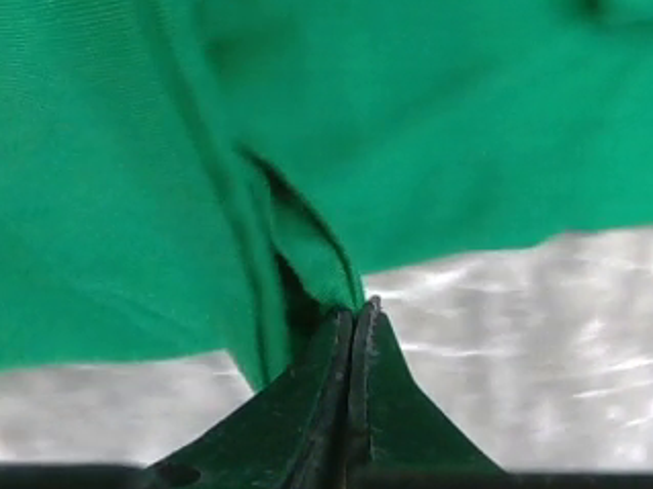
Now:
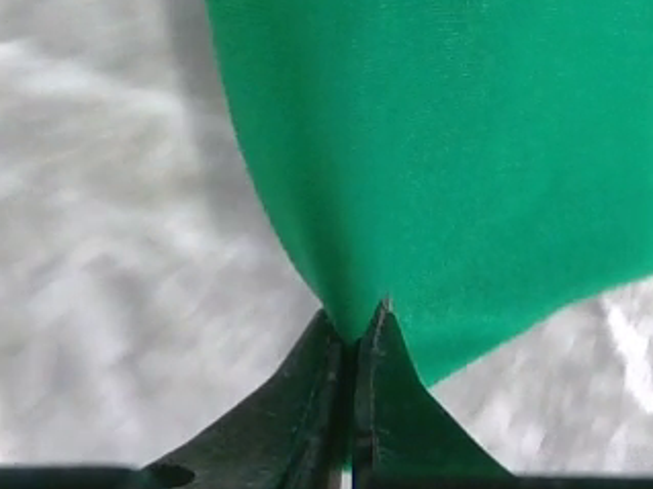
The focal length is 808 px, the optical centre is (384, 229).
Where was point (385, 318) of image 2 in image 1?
on the gripper
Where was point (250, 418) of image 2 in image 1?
on the gripper
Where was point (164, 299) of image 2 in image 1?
out of view
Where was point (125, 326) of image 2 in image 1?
out of view
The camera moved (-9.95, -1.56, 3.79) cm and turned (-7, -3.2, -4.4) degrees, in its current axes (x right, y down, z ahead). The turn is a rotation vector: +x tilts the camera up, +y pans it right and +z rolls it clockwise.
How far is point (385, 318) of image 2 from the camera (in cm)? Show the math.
Match in image 1: it moves with the camera, so can't triangulate
Estimated depth ~ 14.0 cm
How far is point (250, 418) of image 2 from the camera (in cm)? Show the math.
Match in image 1: it moves with the camera, so can't triangulate
Estimated depth ~ 9.3 cm
